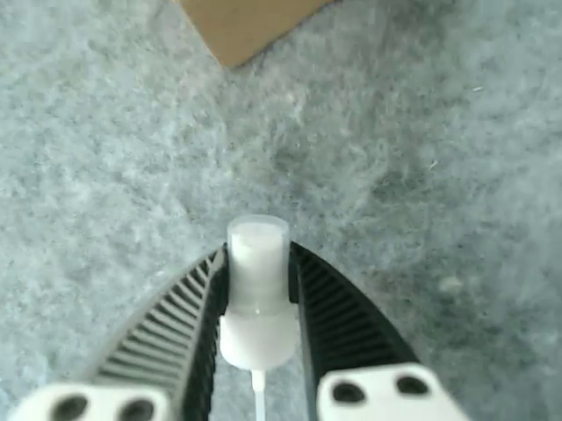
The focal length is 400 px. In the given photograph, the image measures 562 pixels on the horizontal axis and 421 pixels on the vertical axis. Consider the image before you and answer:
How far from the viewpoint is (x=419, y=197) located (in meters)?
0.14

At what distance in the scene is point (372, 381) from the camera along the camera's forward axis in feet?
0.25

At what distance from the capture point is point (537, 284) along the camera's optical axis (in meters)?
0.13

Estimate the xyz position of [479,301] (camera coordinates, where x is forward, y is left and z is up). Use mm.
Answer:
(136, -68, -30)

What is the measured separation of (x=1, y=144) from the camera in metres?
0.22

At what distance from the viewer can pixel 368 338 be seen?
92 millimetres

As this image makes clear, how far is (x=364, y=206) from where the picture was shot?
14.6cm

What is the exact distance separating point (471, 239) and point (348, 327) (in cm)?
6.7

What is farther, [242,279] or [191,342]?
[242,279]

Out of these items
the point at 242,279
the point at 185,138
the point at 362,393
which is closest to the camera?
the point at 362,393

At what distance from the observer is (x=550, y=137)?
0.437 ft

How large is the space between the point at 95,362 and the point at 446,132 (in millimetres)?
128

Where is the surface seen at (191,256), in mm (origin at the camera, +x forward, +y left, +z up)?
(185, 42, -20)

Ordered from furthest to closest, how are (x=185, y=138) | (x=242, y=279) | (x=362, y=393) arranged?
(x=185, y=138) > (x=242, y=279) > (x=362, y=393)

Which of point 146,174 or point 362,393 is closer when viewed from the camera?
point 362,393

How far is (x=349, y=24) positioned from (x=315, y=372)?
4.94 inches

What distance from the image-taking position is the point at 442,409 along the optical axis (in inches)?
2.77

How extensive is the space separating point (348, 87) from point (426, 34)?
32mm

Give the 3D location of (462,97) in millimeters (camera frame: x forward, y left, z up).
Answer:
(140, -64, 41)

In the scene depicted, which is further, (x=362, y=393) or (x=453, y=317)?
(x=453, y=317)

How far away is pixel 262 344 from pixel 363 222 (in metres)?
0.06

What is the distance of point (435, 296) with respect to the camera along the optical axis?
0.14 metres
